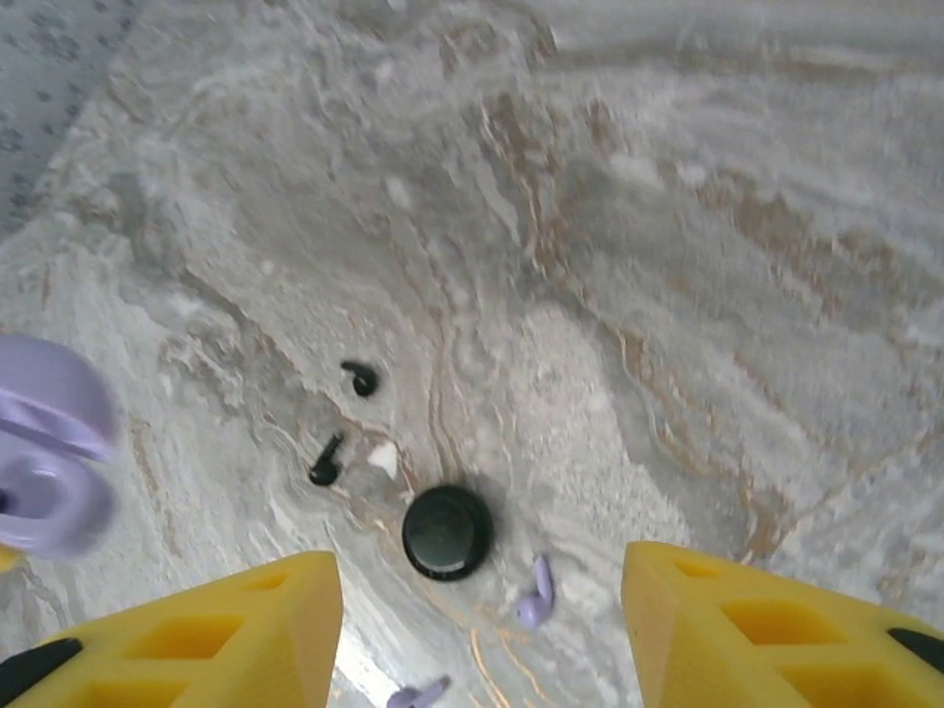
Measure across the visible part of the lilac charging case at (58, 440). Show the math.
True span ~ 4.6 cm
Opposite edges: (58, 345), (58, 558)
Span in the image = 558 - 345 = 213 px
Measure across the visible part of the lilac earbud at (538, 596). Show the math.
True span ~ 2.8 cm
Opposite edges: (526, 625), (549, 571)
Span in the image = sqrt((549 - 526)**2 + (625 - 571)**2) = 59 px
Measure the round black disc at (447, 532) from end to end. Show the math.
True span ~ 4.6 cm
Opposite edges: (447, 486), (447, 580)
Span in the image = 580 - 486 = 94 px
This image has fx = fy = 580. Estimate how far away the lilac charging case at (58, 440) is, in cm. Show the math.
Distance = focal length * true span / span in the image = 580 * 4.6 / 213 = 12.5 cm
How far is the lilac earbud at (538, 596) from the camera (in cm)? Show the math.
Distance = focal length * true span / span in the image = 580 * 2.8 / 59 = 27.5 cm
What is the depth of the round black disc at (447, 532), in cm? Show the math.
Distance = focal length * true span / span in the image = 580 * 4.6 / 94 = 28.4 cm
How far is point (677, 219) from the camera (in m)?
0.310
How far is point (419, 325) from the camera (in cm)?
35.5
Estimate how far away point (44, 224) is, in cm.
55.9
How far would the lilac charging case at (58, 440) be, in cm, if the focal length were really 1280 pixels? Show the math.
Distance = focal length * true span / span in the image = 1280 * 4.6 / 213 = 27.6 cm
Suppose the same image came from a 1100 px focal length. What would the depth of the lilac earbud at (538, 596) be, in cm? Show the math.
Distance = focal length * true span / span in the image = 1100 * 2.8 / 59 = 52.2 cm
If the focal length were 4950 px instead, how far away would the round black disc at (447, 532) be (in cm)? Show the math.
Distance = focal length * true span / span in the image = 4950 * 4.6 / 94 = 242.2 cm
